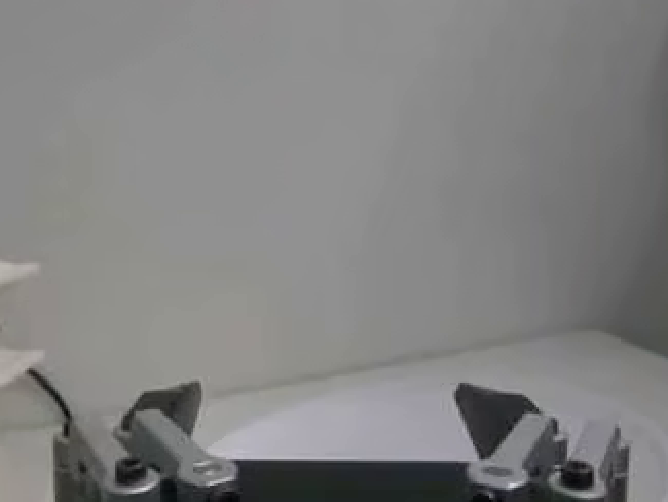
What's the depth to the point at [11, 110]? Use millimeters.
618 mm

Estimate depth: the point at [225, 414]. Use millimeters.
659 mm

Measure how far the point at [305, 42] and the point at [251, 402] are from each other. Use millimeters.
369 mm

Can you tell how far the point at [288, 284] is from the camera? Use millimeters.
703 mm

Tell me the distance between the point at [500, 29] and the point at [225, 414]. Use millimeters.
495 mm

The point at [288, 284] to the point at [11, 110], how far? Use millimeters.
320 mm

